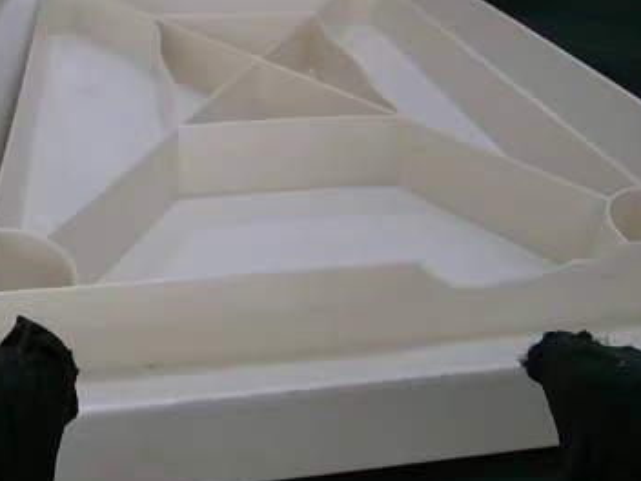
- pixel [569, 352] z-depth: 3.8 inches
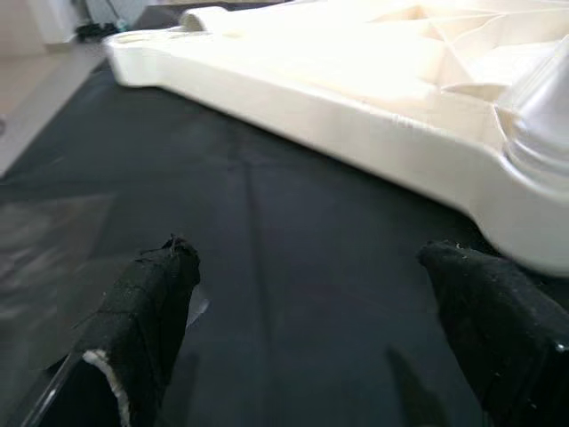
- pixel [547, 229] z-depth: 5.9 inches
